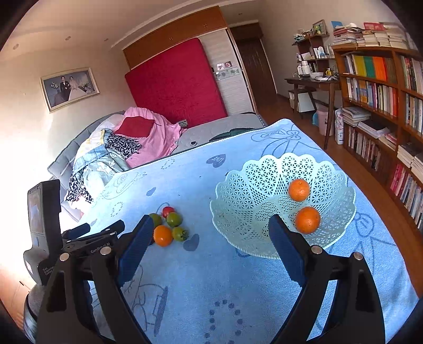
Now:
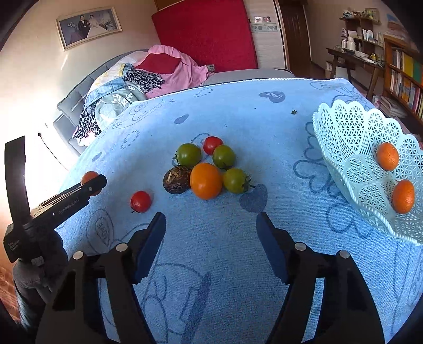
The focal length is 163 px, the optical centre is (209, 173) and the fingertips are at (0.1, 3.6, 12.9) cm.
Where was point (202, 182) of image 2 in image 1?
[160, 237]
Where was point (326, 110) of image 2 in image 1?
[235, 174]
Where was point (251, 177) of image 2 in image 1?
[188, 230]
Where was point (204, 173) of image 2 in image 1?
[160, 232]
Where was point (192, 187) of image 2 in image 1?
[155, 241]
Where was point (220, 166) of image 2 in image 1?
[172, 225]
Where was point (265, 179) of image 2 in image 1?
[199, 229]
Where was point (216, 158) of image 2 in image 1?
[169, 221]
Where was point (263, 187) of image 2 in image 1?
[196, 235]
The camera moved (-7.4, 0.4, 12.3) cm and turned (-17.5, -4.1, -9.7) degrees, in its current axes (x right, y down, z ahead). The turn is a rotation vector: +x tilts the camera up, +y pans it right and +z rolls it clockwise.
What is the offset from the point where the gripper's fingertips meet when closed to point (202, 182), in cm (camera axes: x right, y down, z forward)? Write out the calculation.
Same point in image 1: (160, 237)
Lens distortion: too large to triangulate
Depth ≈ 17.0 cm
Right of the camera = (x − centre x) × depth / focal length = (202 − 209) × 17.0 / 163 = -0.7 cm
Down from the camera = (y − centre y) × depth / focal length = (182 − 173) × 17.0 / 163 = 0.9 cm
From the fingertips = (right, down, depth) − fingertips = (-0.7, 0.9, 17.0) − (0.1, 3.6, 12.9) = (-0.8, -2.7, 4.1) cm
Would the fingertips close on that exact spot? no
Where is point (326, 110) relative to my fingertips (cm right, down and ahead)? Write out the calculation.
Same point in image 1: (235, 174)
Lens distortion: too large to triangulate
Depth ≈ 15.6 cm
Right of the camera ≈ 14.9 cm
Down from the camera ≈ -8.1 cm
From the fingertips = (right, down, depth) − fingertips = (14.9, -8.1, 15.6) − (0.1, 3.6, 12.9) = (14.8, -11.7, 2.7) cm
Would the fingertips close on that exact spot? no
